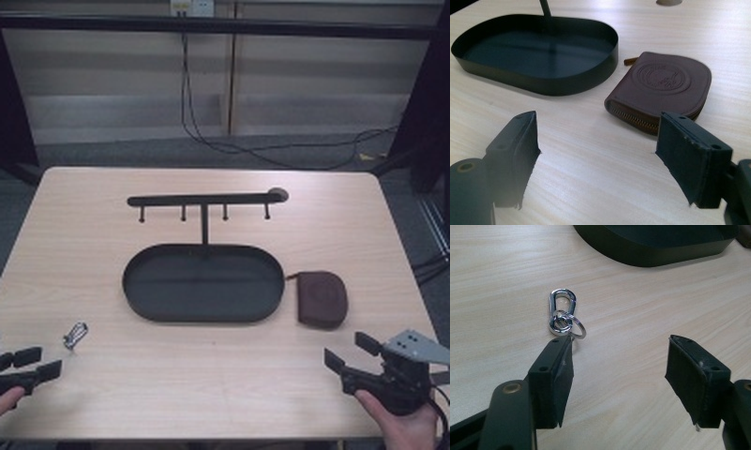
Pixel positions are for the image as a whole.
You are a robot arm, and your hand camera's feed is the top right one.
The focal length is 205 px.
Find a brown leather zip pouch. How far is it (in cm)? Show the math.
Pixel: (662, 88)
Edge pixels: (627, 72), (699, 112)
Size in the image = sqrt((699 - 627)^2 + (112 - 72)^2) = 82 px
Physical size ≈ 8.5 cm
Distance = focal length * physical size / size in the image = 205 * 8.5 / 82 = 21.2 cm
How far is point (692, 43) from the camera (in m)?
0.294
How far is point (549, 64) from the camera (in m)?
0.312
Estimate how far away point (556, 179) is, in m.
0.184
